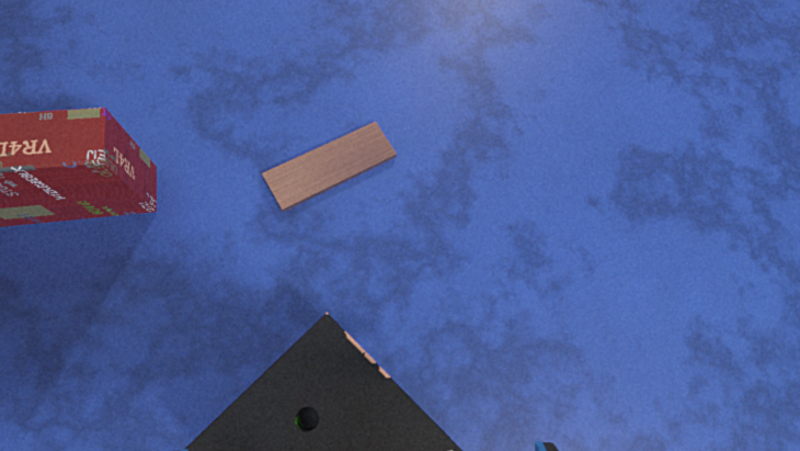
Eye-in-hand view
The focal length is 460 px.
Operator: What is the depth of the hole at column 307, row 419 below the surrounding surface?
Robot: Roughly 1.6 centimetres
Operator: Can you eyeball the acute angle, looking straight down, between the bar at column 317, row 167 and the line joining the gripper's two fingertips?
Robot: Roughly 30 deg
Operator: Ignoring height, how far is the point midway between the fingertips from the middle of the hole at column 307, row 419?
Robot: Roughly 2.0 centimetres
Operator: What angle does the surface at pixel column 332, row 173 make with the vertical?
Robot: Roughly 90 deg
